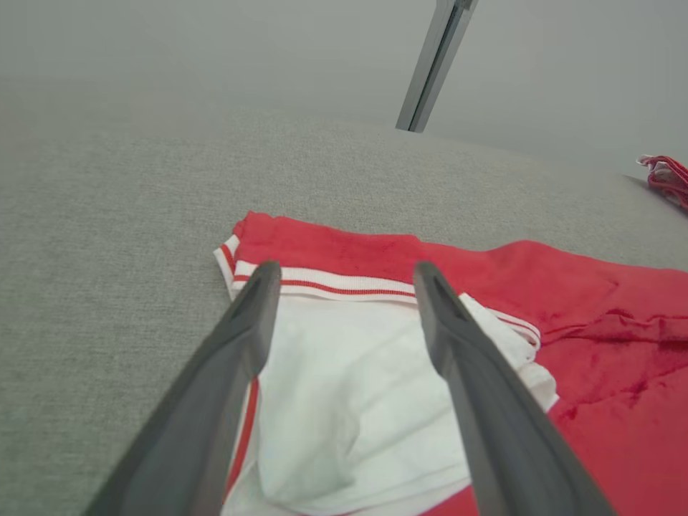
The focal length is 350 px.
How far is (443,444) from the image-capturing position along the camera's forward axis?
0.466ft

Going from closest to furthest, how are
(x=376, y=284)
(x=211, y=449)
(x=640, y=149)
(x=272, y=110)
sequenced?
(x=211, y=449) < (x=376, y=284) < (x=272, y=110) < (x=640, y=149)

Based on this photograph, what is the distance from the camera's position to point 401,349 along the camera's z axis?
0.164 metres

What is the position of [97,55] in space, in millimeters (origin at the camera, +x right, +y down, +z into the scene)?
(-421, -346, 588)

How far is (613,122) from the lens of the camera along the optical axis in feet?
2.448

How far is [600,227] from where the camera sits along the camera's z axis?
1.083ft

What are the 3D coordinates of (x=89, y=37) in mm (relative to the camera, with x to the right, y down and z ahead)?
(-422, -366, 568)

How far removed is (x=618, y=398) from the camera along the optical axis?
182mm

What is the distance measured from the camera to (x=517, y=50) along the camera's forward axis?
0.629 metres

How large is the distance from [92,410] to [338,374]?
10.0cm

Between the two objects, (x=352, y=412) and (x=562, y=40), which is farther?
(x=562, y=40)

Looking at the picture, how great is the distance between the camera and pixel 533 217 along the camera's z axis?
1.027 ft

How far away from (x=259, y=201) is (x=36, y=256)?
0.127 metres

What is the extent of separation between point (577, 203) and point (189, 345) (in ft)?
1.266

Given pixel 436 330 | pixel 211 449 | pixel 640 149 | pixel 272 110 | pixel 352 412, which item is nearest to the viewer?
pixel 211 449

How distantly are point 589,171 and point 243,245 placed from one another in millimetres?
476

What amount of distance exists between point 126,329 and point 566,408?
0.219m

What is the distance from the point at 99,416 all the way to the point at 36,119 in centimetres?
26.9

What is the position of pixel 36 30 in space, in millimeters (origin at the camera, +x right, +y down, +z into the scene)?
(-504, -372, 553)

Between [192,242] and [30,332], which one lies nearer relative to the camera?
[30,332]

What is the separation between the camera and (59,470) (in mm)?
131

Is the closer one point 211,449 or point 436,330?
point 211,449

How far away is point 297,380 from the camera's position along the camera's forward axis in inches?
5.85
